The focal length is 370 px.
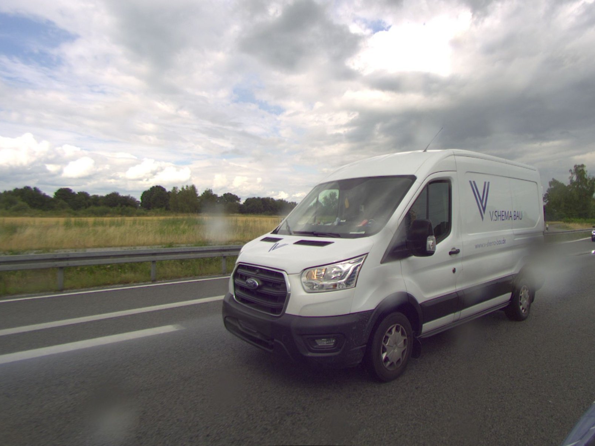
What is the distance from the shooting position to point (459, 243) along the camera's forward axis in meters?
4.17

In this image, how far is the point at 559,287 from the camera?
7925 millimetres

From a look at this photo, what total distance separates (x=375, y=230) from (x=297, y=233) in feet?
3.70

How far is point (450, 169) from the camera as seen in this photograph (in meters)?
4.22

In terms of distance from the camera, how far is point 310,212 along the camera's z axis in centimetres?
513

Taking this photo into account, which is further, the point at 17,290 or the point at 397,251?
the point at 17,290

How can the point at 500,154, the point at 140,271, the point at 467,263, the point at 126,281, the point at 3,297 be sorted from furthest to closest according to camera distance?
the point at 140,271 > the point at 126,281 > the point at 3,297 > the point at 500,154 > the point at 467,263

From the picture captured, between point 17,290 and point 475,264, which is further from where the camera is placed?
point 17,290

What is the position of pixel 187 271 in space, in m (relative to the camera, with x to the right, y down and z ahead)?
(-3.14, 1.33, 10.77)

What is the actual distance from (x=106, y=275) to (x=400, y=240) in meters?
8.24

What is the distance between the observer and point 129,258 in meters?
9.19

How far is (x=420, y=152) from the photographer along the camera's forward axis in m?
4.68

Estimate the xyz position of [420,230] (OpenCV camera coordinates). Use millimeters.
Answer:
(1253, 73, 3718)

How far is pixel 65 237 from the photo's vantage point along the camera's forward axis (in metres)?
23.8

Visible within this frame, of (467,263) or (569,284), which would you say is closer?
(467,263)

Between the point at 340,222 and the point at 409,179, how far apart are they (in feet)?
3.13

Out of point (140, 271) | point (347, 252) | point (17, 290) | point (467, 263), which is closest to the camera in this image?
point (347, 252)

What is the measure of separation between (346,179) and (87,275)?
8866 mm

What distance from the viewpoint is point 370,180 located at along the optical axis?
476 centimetres

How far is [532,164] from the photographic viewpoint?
5.85m

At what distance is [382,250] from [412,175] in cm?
112

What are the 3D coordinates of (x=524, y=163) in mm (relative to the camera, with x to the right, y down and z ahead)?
(3537, -890, 5624)

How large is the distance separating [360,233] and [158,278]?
7654mm
